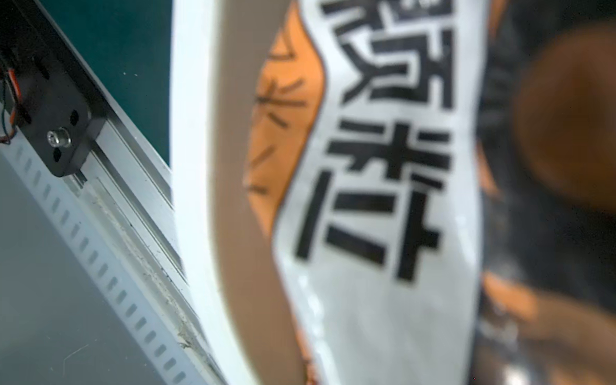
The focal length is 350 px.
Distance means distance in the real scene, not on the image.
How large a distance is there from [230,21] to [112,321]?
11.35 inches

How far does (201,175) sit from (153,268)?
20.2cm

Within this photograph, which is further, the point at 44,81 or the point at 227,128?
the point at 44,81

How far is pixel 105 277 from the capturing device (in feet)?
0.953

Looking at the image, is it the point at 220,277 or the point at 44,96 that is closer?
the point at 220,277

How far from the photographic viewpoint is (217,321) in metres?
0.087

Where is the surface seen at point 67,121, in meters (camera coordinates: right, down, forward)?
(-0.142, -0.042, 0.244)

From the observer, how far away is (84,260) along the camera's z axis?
0.299 metres

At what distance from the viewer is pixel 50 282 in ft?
1.094

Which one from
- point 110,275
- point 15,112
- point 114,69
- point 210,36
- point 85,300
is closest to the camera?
point 210,36

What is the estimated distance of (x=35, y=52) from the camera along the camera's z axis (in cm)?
23.9

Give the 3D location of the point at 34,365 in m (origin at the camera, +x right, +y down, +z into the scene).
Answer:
(-0.238, 0.142, 0.391)

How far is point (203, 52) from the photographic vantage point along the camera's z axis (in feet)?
0.230

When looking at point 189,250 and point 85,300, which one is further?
point 85,300

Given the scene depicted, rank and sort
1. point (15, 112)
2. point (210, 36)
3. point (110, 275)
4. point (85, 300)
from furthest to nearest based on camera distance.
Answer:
point (85, 300) → point (110, 275) → point (15, 112) → point (210, 36)

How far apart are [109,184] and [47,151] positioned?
0.040 metres

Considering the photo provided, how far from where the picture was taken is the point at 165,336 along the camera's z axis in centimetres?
27.4

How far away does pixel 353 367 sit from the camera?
5.8 cm

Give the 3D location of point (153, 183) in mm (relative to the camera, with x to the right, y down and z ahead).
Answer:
(-90, -7, 237)

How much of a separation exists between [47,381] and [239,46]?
1.377 ft

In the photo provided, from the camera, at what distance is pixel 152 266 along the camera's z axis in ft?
0.852

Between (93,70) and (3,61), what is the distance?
5.2 centimetres

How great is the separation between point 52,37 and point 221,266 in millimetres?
227
